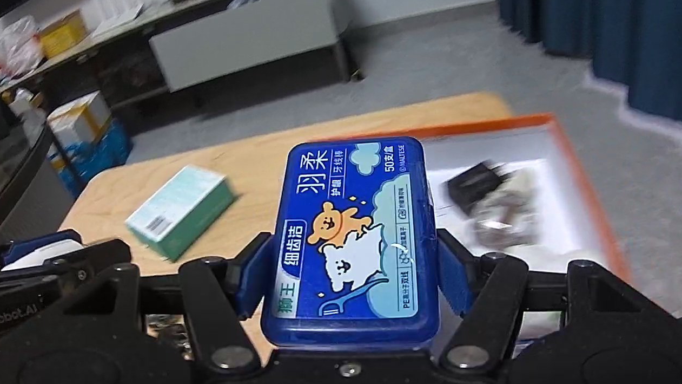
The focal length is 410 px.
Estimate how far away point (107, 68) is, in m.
1.317
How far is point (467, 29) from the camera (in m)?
1.659
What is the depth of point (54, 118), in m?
1.176
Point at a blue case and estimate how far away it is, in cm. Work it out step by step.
Location: (355, 223)
Endpoints: (275, 243), (435, 242)
Size in the image = √((435 - 275)² + (243 - 242)²) = 160 px
Actual size ≈ 5.2 cm
Distance = focal length × actual size / size in the image = 410 × 5.2 / 160 = 13.3 cm
